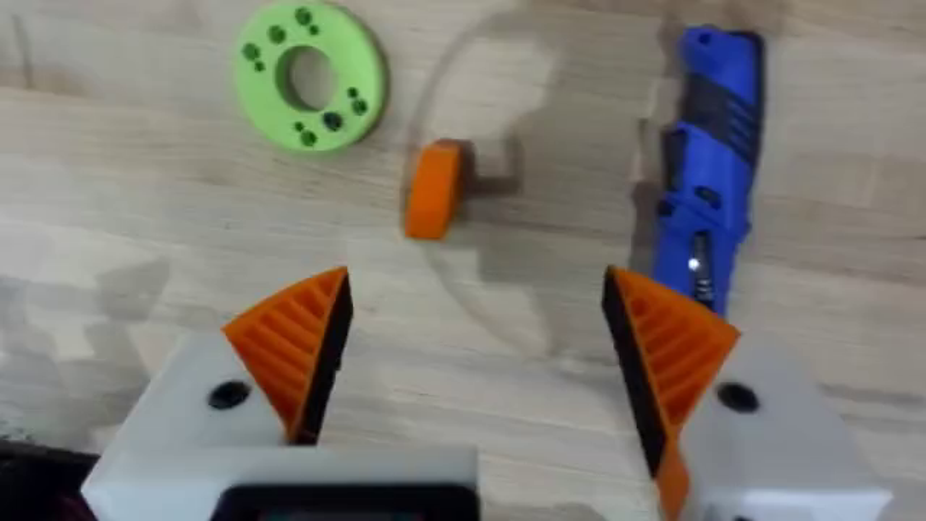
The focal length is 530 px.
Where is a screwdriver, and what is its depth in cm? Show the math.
Position in the image: (709, 161)
Opposite edges: (663, 163), (754, 176)
Size in the image = √((754 − 663)² + (176 − 163)²) = 92 px
Actual size ≈ 4.9 cm
Distance = focal length × actual size ÷ size in the image = 530 × 4.9 ÷ 92 = 28.2 cm
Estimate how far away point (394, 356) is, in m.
0.386
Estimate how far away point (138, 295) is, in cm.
38.7
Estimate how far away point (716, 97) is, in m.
0.285
